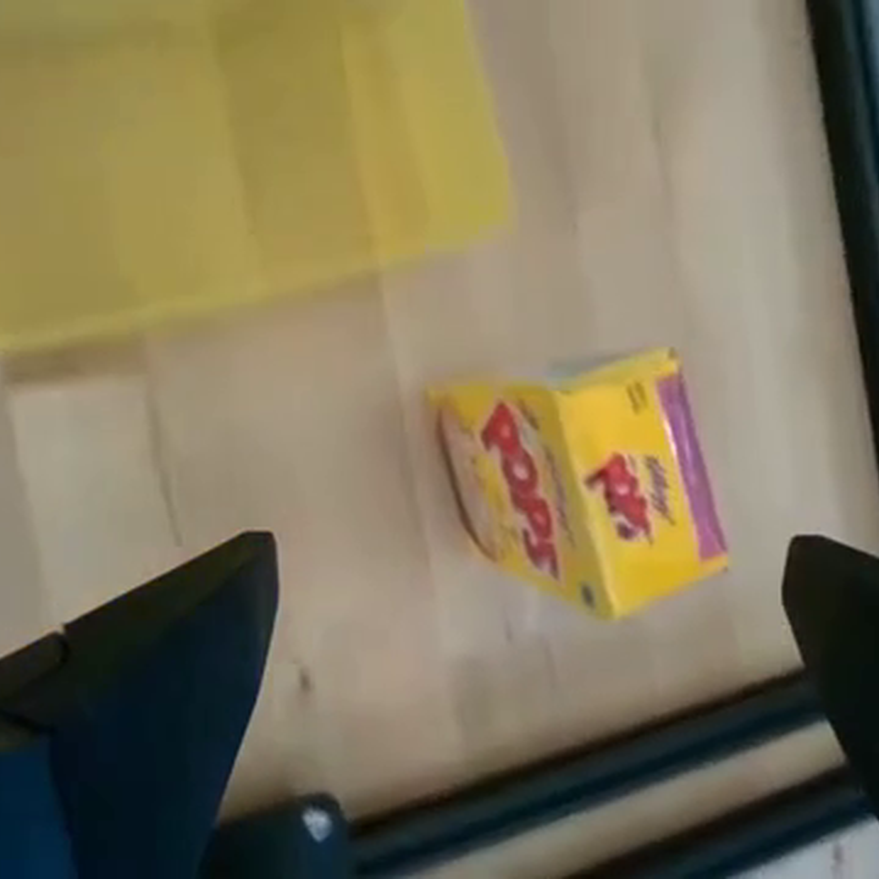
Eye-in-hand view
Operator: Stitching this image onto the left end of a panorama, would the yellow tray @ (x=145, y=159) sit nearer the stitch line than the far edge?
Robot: No
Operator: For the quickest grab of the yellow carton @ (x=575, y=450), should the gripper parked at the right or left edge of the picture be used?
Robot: Right
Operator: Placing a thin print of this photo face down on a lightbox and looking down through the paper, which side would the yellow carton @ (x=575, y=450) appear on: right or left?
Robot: Left
